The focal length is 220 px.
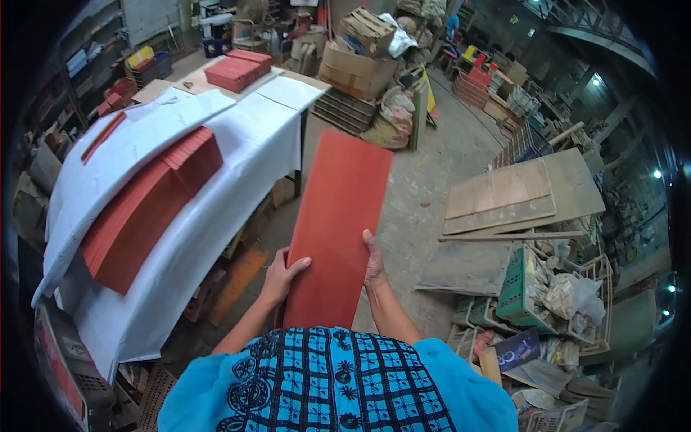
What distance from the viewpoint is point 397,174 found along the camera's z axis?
1.766m

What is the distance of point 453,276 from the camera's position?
3.943ft

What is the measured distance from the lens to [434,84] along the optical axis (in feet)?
8.323

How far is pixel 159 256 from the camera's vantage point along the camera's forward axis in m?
0.480

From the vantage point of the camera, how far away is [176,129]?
49.7 cm

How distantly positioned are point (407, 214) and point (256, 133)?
3.875ft

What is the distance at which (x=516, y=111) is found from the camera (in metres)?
2.339

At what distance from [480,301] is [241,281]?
54.83 inches

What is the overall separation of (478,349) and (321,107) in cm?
210.6

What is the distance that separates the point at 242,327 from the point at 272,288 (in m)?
0.091

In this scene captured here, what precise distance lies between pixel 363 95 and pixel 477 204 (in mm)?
1194

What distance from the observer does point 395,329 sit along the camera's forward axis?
0.374m

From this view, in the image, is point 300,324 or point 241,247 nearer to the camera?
point 300,324

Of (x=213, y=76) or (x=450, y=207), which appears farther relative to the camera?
(x=450, y=207)

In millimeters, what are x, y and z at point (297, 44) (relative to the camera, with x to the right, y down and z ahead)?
(-499, -1726, 1608)

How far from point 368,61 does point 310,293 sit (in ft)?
4.943

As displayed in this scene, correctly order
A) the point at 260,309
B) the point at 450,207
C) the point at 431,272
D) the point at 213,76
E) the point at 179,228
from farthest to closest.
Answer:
the point at 450,207, the point at 431,272, the point at 213,76, the point at 179,228, the point at 260,309

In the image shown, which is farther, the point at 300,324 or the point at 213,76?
the point at 213,76

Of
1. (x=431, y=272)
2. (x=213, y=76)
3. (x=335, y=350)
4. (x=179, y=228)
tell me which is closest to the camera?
(x=335, y=350)

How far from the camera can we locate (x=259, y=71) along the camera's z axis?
0.857 metres

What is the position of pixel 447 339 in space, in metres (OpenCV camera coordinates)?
(0.667, 0.795, 1.224)

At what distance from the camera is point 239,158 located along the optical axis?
0.684 metres

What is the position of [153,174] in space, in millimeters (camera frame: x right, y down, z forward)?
(-553, -132, 434)
